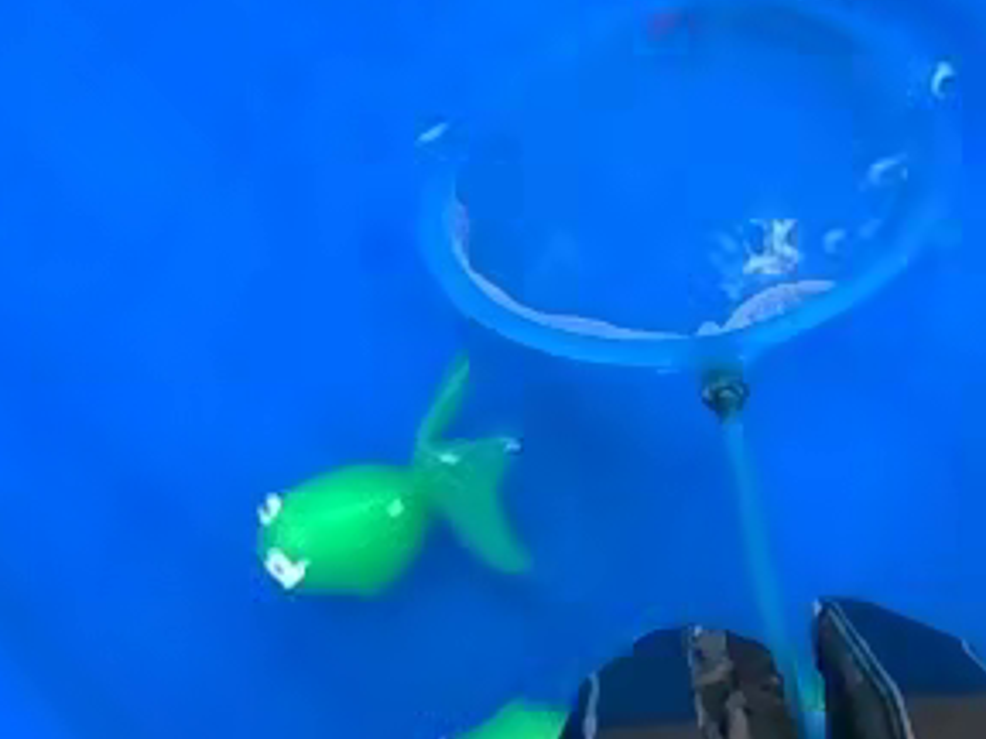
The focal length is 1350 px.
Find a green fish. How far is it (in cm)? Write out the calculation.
Position in the image: (340, 532)
Edge pixels: (319, 590), (518, 445)
Apparent size = sqrt((518 - 319)^2 + (590 - 445)^2) = 246 px
True size ≈ 3.1 cm
Depth = focal length * true size / apparent size = 1350 * 3.1 / 246 = 17.0 cm
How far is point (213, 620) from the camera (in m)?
0.175
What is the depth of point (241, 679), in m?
0.172
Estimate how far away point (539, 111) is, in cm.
18.8
